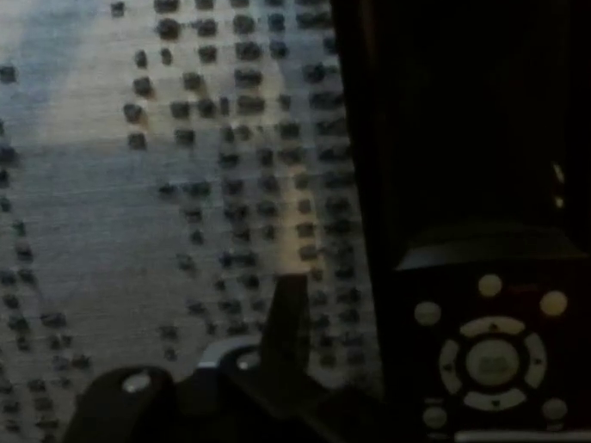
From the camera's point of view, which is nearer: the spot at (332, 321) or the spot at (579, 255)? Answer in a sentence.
Out of the spot at (332, 321) and the spot at (579, 255), closest to the camera is the spot at (579, 255).

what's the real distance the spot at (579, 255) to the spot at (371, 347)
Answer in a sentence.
Measured point to point, the spot at (579, 255) and the spot at (371, 347) are 6.1 centimetres apart.

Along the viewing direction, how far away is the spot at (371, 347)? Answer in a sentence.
The z-distance from the camera to the spot at (371, 347) is 17.3 centimetres.

